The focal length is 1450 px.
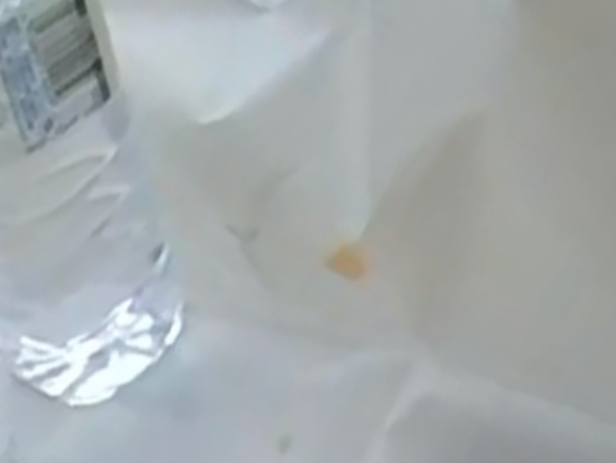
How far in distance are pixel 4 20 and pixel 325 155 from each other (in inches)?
3.95

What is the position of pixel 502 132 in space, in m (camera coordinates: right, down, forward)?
(0.050, -0.026, 0.373)

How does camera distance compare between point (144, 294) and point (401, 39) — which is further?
point (144, 294)

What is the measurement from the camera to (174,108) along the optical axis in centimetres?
48.0

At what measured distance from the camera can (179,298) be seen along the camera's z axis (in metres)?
0.51

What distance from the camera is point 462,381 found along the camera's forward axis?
1.295 feet

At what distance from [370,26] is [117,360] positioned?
6.34 inches

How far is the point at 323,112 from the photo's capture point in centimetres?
42.4

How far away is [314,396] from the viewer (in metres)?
0.44

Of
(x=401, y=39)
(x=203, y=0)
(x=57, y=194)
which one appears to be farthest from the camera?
(x=203, y=0)

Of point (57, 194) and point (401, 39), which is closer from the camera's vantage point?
point (401, 39)

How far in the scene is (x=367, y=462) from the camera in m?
0.41

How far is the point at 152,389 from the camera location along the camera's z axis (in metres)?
0.48

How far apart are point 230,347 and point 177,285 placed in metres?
0.04

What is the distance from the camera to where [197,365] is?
1.587 ft

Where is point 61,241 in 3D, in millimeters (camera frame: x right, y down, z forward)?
(-88, 4, 516)

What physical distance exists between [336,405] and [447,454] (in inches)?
1.99

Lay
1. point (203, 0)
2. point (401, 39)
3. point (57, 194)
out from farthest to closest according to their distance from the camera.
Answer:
point (203, 0), point (57, 194), point (401, 39)

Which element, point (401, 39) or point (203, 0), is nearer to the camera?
point (401, 39)

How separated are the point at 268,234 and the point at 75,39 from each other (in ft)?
0.28

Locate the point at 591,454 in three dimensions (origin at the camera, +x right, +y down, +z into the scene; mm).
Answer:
(71, 56, 368)

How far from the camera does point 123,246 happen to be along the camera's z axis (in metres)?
0.52
